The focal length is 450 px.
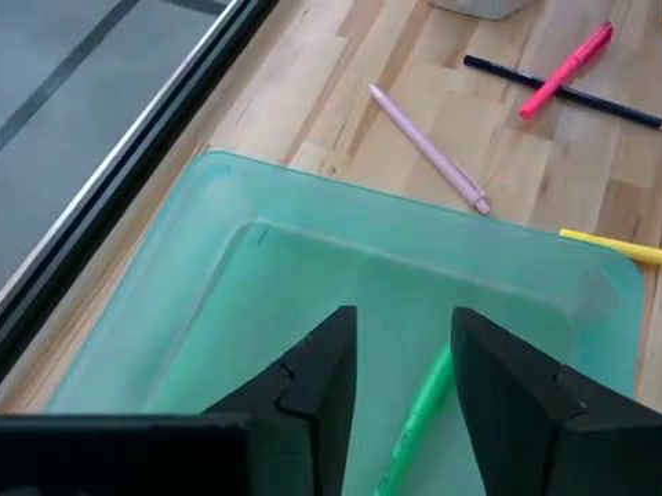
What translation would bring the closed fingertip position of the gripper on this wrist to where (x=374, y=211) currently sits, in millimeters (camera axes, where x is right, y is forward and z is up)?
(7, 167, 42)

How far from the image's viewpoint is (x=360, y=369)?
266mm

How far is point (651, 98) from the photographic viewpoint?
1.073 ft

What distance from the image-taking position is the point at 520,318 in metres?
0.27

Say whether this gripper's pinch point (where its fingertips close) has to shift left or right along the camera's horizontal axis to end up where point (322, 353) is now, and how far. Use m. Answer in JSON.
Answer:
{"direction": "left", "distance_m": 0.022}

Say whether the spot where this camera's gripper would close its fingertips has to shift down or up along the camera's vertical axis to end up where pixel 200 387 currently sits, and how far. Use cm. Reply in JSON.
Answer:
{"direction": "down", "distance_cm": 6.3}

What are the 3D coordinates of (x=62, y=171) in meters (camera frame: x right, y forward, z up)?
(-0.861, 1.517, 0.247)

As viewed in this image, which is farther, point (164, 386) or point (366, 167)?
point (366, 167)

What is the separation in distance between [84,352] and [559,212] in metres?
0.32

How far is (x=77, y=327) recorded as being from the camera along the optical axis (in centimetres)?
30.1

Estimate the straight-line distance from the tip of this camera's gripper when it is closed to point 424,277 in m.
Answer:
0.18

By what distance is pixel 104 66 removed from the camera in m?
1.72

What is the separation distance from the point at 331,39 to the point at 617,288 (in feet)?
1.02

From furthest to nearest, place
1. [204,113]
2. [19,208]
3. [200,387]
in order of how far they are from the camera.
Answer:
[19,208] → [204,113] → [200,387]

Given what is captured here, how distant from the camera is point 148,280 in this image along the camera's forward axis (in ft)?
0.98

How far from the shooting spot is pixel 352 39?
0.40 meters

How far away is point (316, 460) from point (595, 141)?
34.2 cm

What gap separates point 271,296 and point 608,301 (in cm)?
20.2

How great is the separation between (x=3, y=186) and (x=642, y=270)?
1782 millimetres

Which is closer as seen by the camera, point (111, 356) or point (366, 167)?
point (111, 356)

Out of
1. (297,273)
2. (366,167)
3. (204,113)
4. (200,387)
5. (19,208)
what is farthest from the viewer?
(19,208)

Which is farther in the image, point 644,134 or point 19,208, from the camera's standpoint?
point 19,208

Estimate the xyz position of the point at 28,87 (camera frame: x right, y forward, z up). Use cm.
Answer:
(-109.4, 171.9, 58.3)

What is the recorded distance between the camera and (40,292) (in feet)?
0.97

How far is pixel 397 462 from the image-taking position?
0.785 ft

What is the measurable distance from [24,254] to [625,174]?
61.21 inches

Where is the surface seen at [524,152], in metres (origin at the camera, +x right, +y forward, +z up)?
(0.144, 0.320, 0.071)
